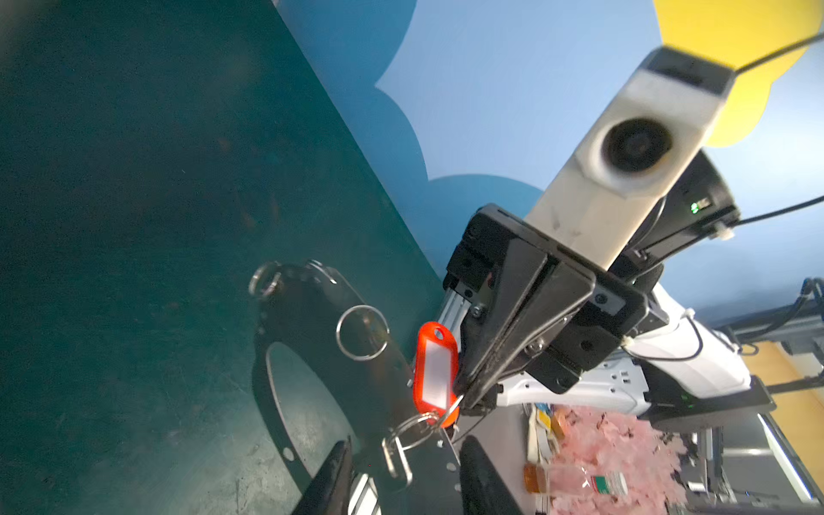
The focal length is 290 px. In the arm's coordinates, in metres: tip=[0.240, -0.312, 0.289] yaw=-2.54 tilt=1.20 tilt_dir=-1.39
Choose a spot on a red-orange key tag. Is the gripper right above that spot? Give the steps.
Red-orange key tag: at (434, 370)
Spot straight below the gripper: (173, 470)
Gap right in the picture ≈ 0.031 m
Gap up in the picture ≈ 0.033 m
Picture right, in the arm's axes = (cos(yaw), sin(yaw)) = (cos(-2.54), sin(-2.54)) = (-0.824, -0.566)
Picture up, in the arm's axes = (-sin(yaw), cos(yaw)) = (0.566, -0.824)
Move = gap right × picture right + gap up × picture up = 0.031 × (-0.824, -0.566) + 0.033 × (0.566, -0.824) = (-0.007, -0.045) m
Goal = tip + move = (0.240, -0.312) + (-0.007, -0.045) = (0.233, -0.357) m
Length of the move = √((-0.007)² + (-0.045)²) = 0.046 m
Lined up (within 0.02 m)? 0.046 ≥ 0.02, so no
